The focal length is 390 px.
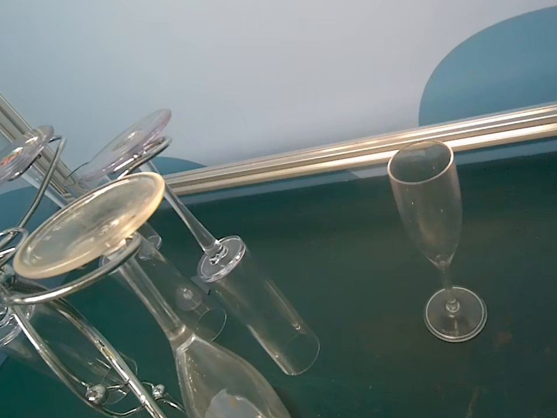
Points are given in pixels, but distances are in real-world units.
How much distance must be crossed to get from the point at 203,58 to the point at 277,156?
18.2 cm

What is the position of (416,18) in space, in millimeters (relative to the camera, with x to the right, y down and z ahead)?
(177, -226, 493)

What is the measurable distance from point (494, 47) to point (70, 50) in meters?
0.66

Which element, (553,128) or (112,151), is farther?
(553,128)

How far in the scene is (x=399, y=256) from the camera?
522 mm

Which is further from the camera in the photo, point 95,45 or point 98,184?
point 95,45

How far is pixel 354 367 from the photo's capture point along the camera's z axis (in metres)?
0.44

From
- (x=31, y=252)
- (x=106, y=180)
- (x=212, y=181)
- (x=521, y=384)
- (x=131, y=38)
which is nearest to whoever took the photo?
(x=31, y=252)

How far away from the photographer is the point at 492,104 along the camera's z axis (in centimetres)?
53.1

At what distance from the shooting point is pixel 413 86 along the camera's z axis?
552 mm

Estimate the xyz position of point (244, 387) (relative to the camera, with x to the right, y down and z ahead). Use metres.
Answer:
(-0.020, 0.107, 0.253)

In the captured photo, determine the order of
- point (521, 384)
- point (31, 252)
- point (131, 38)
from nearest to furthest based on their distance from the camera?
point (31, 252) → point (521, 384) → point (131, 38)

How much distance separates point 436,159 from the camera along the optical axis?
0.32m

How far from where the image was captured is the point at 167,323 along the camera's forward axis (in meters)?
0.22

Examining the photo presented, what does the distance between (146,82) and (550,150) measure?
25.27 inches

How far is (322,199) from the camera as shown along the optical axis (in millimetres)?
678

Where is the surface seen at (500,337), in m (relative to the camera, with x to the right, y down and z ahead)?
(0.236, 0.127, 0.389)

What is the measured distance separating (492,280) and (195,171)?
0.54 meters

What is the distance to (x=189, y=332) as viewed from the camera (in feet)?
0.76

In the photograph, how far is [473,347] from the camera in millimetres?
394

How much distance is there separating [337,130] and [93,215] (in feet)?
1.61

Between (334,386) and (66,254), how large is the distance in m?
0.34
